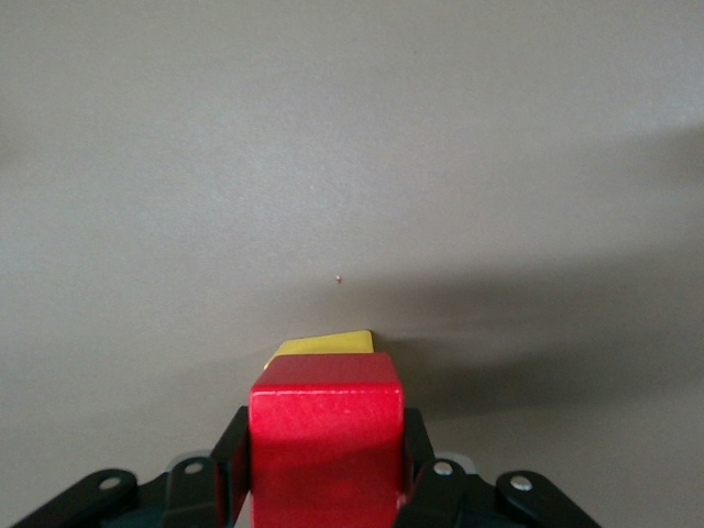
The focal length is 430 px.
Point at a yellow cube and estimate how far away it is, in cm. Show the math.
Pixel: (322, 344)
Endpoints: (273, 355), (372, 339)
Size in pixels = √((372 − 273)² + (355 − 339)²) = 100 px
True size ≈ 5.2 cm
Depth = focal length × true size / size in pixels = 430 × 5.2 / 100 = 22.4 cm
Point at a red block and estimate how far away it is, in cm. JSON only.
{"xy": [325, 440], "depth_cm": 13.7}
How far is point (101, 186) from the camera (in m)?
0.23
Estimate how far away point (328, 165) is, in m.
0.23
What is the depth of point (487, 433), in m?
0.24
